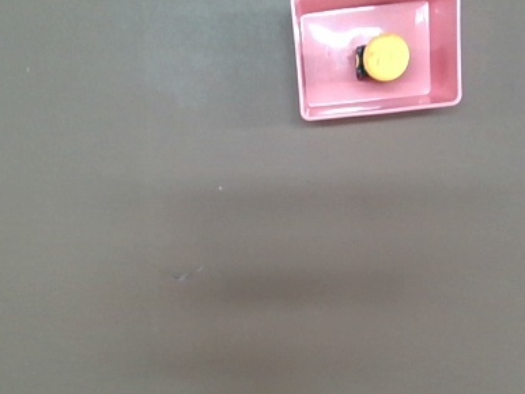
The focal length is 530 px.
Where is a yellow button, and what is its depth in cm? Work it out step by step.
Position in the image: (388, 53)
Edges: (362, 57), (408, 57)
Apparent span = 408 - 362 = 46 px
Physical span ≈ 4.0 cm
Distance = focal length · physical span / apparent span = 530 · 4.0 / 46 = 46.1 cm
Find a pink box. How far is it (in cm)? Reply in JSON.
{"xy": [336, 19], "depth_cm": 51.7}
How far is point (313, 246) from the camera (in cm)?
58.2
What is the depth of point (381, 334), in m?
0.608
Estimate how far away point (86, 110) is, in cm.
54.7
